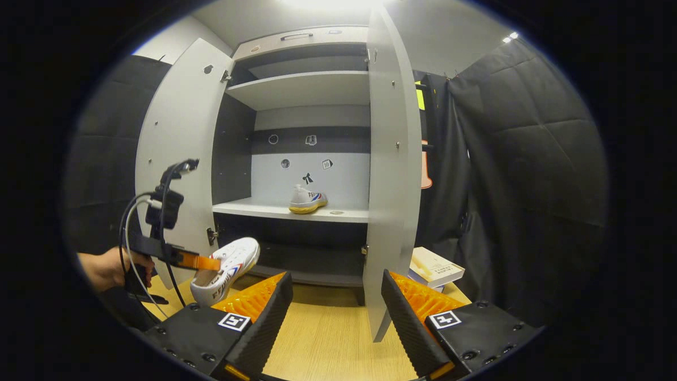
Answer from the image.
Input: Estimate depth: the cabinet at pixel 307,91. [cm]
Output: Approximately 53.7 centimetres
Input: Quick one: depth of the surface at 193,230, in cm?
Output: Approximately 35.9 centimetres
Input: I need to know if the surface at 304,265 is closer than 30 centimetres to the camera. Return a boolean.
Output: False
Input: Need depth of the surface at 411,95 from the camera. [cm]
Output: Approximately 15.8 centimetres
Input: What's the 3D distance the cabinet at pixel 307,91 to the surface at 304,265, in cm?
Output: Approximately 64.8 centimetres
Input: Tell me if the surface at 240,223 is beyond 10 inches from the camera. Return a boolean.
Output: True
